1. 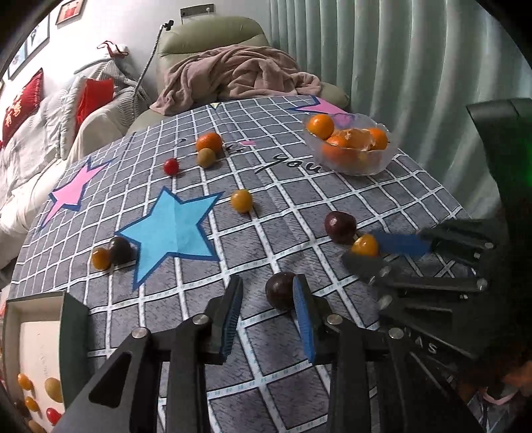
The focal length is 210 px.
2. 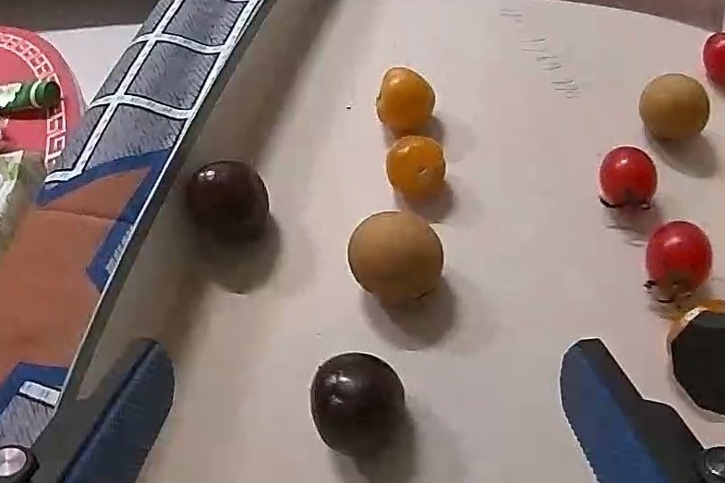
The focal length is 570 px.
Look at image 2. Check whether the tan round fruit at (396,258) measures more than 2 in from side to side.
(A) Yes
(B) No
(B) No
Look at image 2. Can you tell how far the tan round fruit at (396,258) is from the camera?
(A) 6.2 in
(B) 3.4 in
(A) 6.2 in
